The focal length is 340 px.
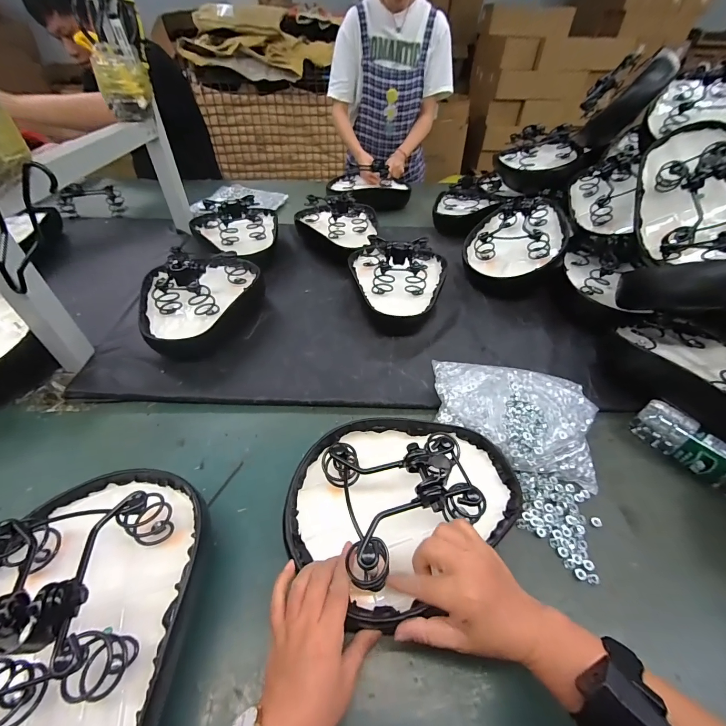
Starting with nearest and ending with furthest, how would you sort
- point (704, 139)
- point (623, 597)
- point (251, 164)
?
point (623, 597), point (704, 139), point (251, 164)

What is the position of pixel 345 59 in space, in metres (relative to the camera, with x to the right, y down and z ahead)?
(-0.057, -1.005, 1.128)

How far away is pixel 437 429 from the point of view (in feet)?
1.562

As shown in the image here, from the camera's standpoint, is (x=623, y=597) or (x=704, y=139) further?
(x=704, y=139)

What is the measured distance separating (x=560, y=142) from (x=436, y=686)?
121.5cm

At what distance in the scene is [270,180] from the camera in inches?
83.20

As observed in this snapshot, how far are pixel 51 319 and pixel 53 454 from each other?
212mm

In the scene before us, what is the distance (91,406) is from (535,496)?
2.323 ft

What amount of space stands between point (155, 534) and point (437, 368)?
47.4 centimetres

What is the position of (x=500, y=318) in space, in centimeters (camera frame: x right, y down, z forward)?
(29.6, -9.6, 73.5)

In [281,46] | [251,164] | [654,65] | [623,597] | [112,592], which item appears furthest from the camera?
[251,164]

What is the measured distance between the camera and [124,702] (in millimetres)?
291

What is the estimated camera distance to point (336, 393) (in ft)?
1.923

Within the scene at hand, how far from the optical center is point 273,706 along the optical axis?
0.277 m

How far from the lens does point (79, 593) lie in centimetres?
28.4

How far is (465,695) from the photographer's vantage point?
337 millimetres

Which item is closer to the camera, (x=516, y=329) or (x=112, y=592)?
(x=112, y=592)

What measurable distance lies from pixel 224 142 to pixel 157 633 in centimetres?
225.1

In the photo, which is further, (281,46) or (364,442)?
(281,46)

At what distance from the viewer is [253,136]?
75.90 inches

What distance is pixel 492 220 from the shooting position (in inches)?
33.32

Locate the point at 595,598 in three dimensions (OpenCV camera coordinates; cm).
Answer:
(26.9, 27.3, 39.5)

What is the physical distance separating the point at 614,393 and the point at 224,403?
0.656 meters
